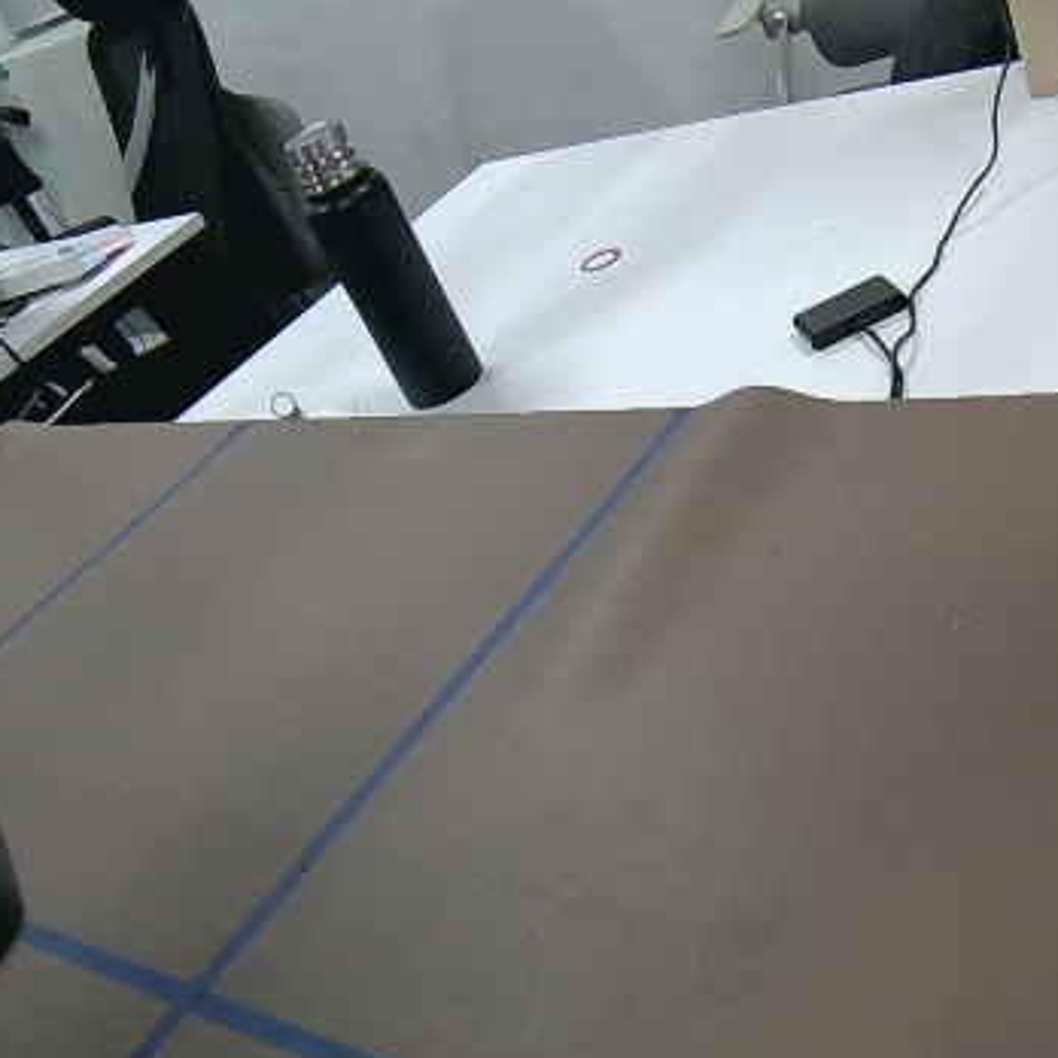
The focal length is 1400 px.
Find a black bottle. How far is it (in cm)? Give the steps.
Position in the image: (366, 235)
Edge pixels: (311, 129), (448, 397)
Apparent size = √((448 - 311)² + (397 - 129)²) = 301 px
Physical size ≈ 22.8 cm
Depth = focal length · physical size / apparent size = 1400 · 22.8 / 301 = 106.0 cm
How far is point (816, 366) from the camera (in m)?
0.974
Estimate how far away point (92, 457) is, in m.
1.081
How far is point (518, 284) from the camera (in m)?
1.327
